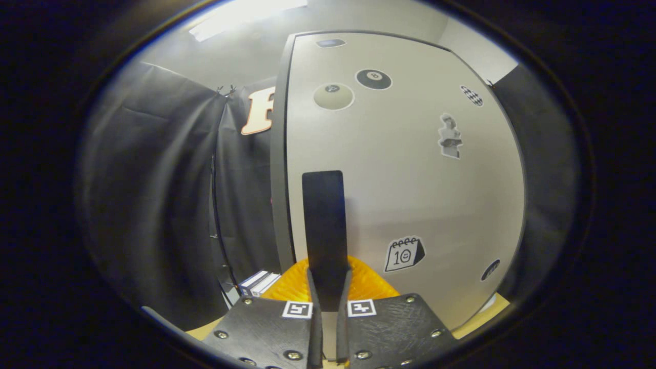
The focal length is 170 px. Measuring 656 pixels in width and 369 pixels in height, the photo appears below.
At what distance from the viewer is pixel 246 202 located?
2.608 ft

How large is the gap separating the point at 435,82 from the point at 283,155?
24.5cm

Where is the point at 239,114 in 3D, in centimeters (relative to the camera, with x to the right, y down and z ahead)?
(-55.7, -53.1, 79.7)

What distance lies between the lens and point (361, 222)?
0.518ft

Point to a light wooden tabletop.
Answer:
(482, 315)

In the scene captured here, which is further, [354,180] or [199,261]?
[199,261]

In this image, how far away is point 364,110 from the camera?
162 mm

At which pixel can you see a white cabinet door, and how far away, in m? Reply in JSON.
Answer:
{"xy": [410, 179], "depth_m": 0.156}

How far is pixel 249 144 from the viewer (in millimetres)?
792

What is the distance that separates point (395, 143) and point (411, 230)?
104mm

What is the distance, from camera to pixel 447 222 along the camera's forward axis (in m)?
0.15

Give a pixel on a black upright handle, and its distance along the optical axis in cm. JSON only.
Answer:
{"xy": [323, 220], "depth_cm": 11.6}

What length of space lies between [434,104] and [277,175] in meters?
0.21

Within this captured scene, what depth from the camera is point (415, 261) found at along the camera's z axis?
0.505 feet

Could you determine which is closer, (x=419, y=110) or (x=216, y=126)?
(x=419, y=110)

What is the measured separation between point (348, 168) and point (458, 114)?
0.18 metres

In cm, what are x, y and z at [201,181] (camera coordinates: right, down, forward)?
(-71.5, -5.9, 72.0)

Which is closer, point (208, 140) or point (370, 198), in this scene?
point (370, 198)

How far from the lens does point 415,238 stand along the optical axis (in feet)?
0.51

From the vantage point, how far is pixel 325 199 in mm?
116

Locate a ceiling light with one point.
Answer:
[246, 18]
